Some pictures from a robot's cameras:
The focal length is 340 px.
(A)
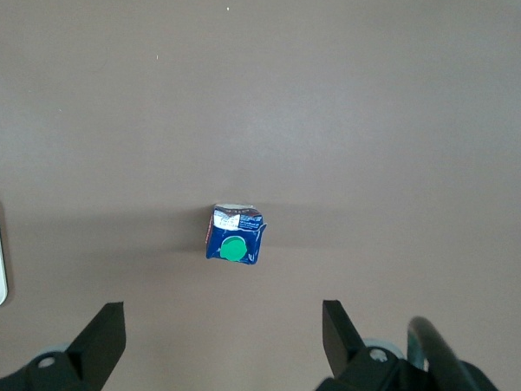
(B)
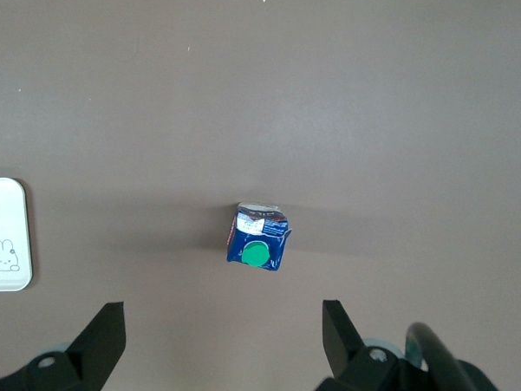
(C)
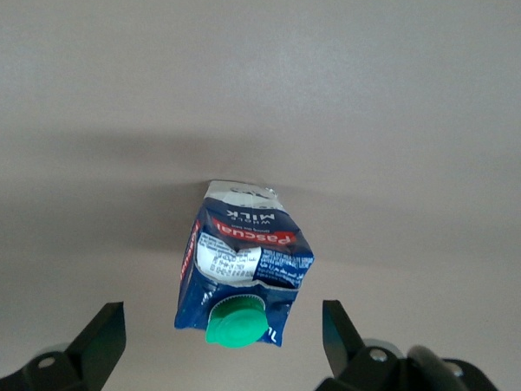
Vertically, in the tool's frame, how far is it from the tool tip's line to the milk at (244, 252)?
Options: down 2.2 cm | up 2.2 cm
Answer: up 2.2 cm
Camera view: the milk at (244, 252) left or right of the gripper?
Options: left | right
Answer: right
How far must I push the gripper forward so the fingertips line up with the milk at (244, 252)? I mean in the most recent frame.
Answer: 1.4 cm
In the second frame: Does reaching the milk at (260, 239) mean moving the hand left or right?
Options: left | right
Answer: right
